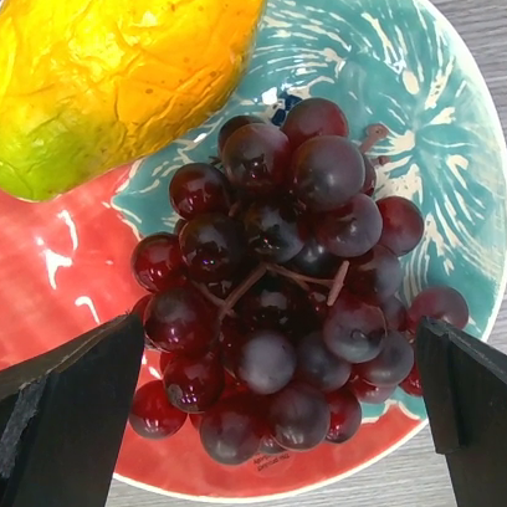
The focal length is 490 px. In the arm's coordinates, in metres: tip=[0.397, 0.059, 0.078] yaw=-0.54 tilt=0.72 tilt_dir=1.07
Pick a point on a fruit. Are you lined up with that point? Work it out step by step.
Fruit: at (90, 75)
Going straight down, the gripper lands at: (279, 332)
Gap right in the picture ≈ -0.048 m
Gap up in the picture ≈ 0.072 m
Picture right, in the arm's axes = (cos(yaw), sin(yaw)) = (cos(-0.54), sin(-0.54)) = (0.858, -0.514)
Picture up, in the arm's axes = (-sin(yaw), cos(yaw)) = (0.514, 0.858)
Move = gap right × picture right + gap up × picture up = -0.048 × (0.858, -0.514) + 0.072 × (0.514, 0.858) = (-0.004, 0.086) m
Target = tip + move = (0.397, 0.059) + (-0.004, 0.086) = (0.393, 0.145) m
Length of the move = √((-0.004)² + 0.086²) = 0.086 m
Lined up (within 0.02 m)? 0.086 ≥ 0.02, so no
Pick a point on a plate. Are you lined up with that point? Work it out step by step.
Plate: at (31, 275)
Going straight down, the gripper lands at: (279, 332)
Gap right in the picture ≈ -0.102 m
Gap up in the picture ≈ 0.010 m
Picture right, in the arm's axes = (cos(yaw), sin(yaw)) = (cos(-0.54), sin(-0.54)) = (0.858, -0.514)
Picture up, in the arm's axes = (-sin(yaw), cos(yaw)) = (0.514, 0.858)
Move = gap right × picture right + gap up × picture up = -0.102 × (0.858, -0.514) + 0.010 × (0.514, 0.858) = (-0.082, 0.061) m
Target = tip + move = (0.397, 0.059) + (-0.082, 0.061) = (0.315, 0.120) m
Length of the move = √((-0.082)² + 0.061²) = 0.102 m
Lined up (within 0.02 m)? 0.102 ≥ 0.02, so no
